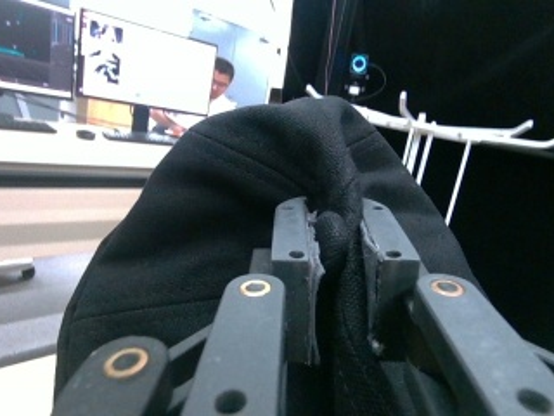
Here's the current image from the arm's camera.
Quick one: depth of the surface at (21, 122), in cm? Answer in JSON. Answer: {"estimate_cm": 151.5}
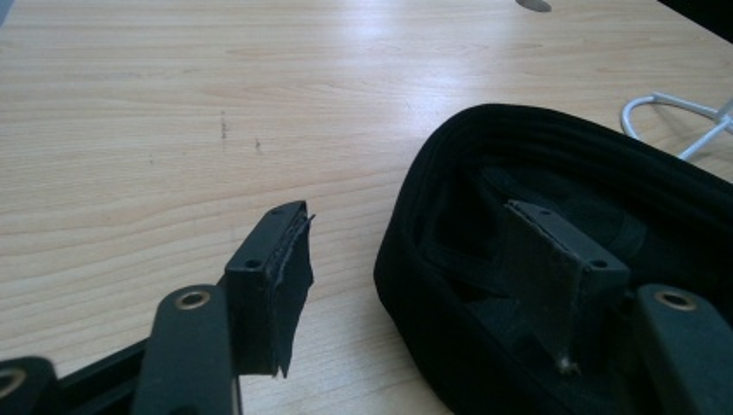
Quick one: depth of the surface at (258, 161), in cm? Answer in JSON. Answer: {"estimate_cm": 23.6}
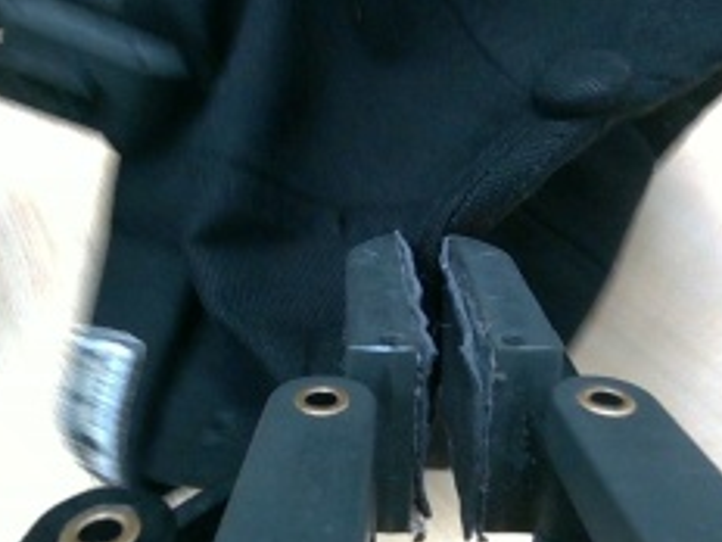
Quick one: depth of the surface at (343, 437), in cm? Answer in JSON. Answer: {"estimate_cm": 6.4}
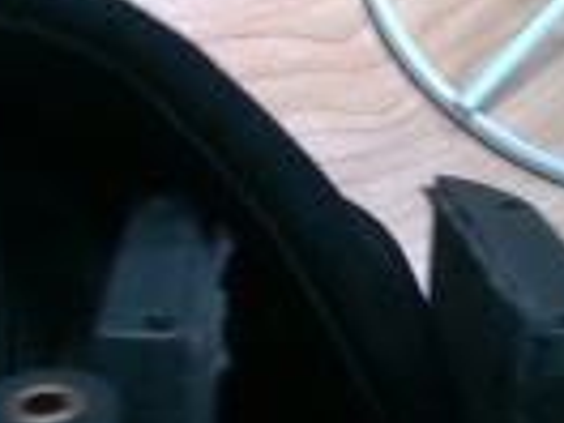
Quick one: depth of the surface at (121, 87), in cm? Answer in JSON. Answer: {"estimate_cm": 9.3}
